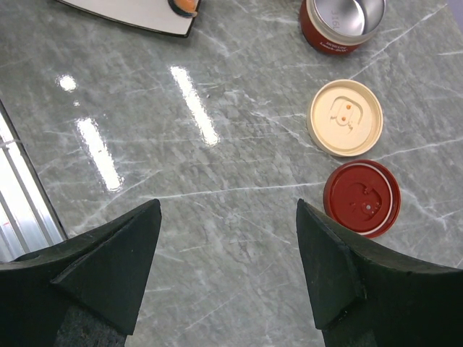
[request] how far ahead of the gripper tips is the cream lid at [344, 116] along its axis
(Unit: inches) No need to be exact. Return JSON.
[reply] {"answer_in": 11}
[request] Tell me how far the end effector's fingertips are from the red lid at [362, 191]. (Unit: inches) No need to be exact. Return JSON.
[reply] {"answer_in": 14}
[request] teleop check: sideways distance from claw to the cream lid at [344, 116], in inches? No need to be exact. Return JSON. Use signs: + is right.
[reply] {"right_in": 7}
